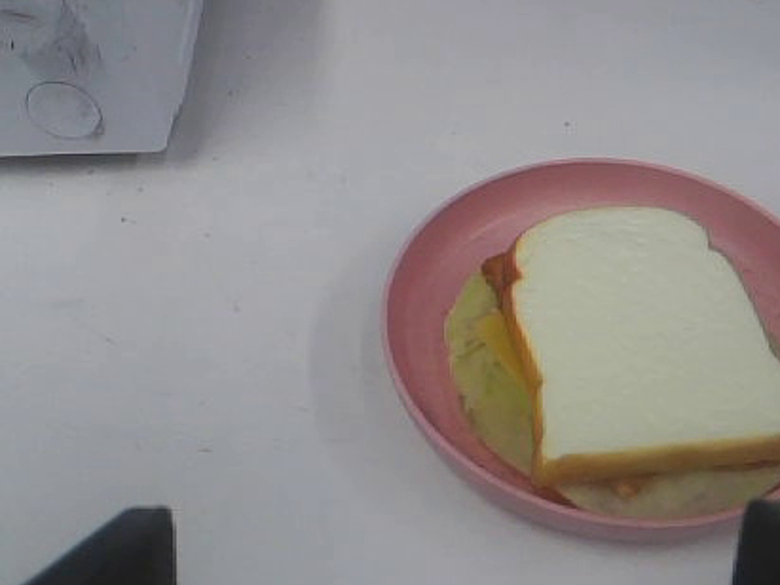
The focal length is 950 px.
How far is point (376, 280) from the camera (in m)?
0.475
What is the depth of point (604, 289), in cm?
40.3
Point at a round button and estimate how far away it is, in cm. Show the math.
Position in the image: (61, 107)
Edge pixels: (27, 110), (99, 110)
Size in pixels = 99 - 27 = 72 px
Physical size ≈ 3.6 cm
Distance from the camera = focal length · physical size / size in pixels = 950 · 3.6 / 72 = 47.5 cm
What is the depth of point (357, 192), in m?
0.517
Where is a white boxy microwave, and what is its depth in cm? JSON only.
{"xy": [14, 29], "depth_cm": 42.9}
